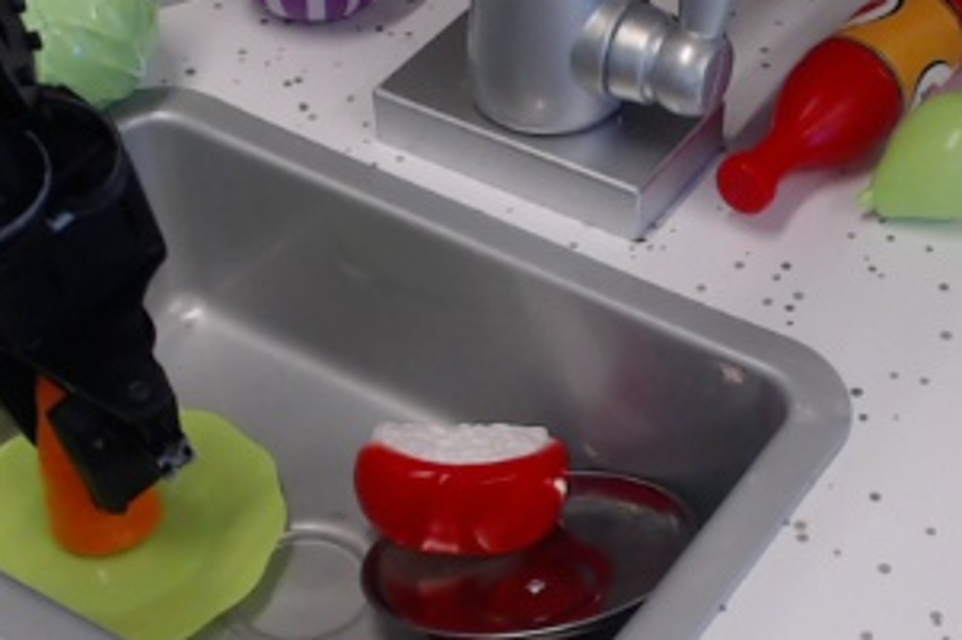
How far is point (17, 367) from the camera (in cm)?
52.7
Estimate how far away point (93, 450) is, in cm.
48.5
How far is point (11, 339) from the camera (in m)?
0.473
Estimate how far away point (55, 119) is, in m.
0.463
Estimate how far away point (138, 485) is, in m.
0.522
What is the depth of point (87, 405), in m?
0.485
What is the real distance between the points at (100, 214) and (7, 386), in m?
0.083
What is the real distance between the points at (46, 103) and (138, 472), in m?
0.105
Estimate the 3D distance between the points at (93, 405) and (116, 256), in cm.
3.8
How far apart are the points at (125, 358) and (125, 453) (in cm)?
3.2
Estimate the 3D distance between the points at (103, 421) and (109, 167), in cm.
6.4
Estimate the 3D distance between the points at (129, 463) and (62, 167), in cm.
8.4
